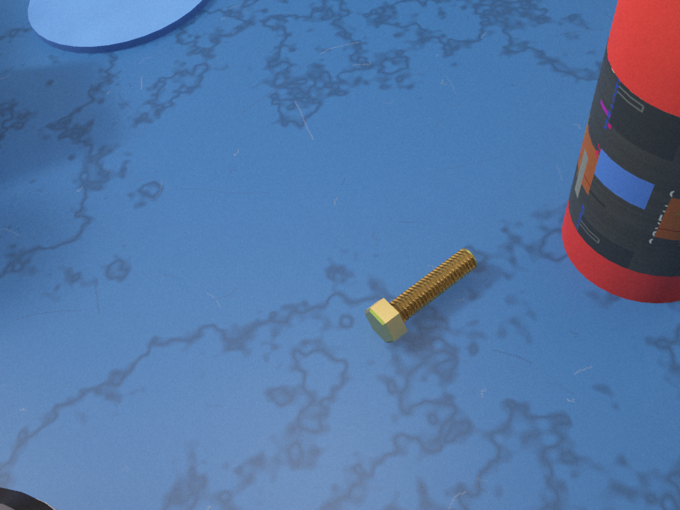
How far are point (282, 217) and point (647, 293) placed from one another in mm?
124

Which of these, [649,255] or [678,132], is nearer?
[678,132]

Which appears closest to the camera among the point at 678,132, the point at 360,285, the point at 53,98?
the point at 678,132

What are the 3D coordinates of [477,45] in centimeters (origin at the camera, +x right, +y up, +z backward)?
(6.0, 9.1, -28.0)

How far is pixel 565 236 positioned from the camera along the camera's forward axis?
0.693 ft

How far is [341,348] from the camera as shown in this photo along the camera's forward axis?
20.3cm

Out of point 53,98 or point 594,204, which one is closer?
point 594,204

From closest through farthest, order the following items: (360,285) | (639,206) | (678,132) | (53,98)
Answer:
(678,132)
(639,206)
(360,285)
(53,98)

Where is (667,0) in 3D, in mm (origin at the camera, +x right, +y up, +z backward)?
(68, 53, -134)

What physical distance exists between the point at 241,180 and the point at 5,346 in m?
0.102

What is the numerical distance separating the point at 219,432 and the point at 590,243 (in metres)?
0.125

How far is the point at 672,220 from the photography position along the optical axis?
0.167 m

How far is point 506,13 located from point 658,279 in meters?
0.156

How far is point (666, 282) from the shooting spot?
0.188 m

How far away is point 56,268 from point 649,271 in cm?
20.0

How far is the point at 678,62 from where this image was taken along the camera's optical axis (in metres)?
0.135

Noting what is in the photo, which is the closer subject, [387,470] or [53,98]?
[387,470]

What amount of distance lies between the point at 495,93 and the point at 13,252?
198 millimetres

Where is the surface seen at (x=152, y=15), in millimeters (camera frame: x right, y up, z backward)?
(-93, 119, -318)

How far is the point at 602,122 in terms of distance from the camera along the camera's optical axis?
0.543ft

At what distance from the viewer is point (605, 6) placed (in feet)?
0.933

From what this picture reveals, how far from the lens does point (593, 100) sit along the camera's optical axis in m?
0.172

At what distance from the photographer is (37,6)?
1.104ft
